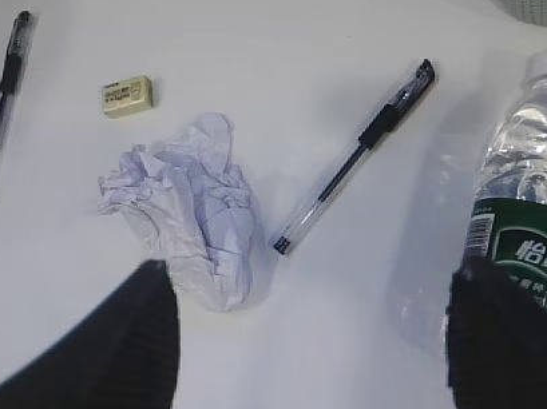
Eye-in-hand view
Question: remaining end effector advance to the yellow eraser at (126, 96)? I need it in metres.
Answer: Around 0.33 m

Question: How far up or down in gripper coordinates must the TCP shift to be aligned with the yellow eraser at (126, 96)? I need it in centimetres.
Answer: 9 cm down

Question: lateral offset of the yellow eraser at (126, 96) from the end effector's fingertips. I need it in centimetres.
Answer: 12 cm to the left

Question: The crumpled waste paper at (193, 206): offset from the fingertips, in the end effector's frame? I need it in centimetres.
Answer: 6 cm to the left; 11 cm down; 22 cm forward

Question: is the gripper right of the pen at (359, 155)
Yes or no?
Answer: No

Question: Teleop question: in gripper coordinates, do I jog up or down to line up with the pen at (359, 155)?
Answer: Down

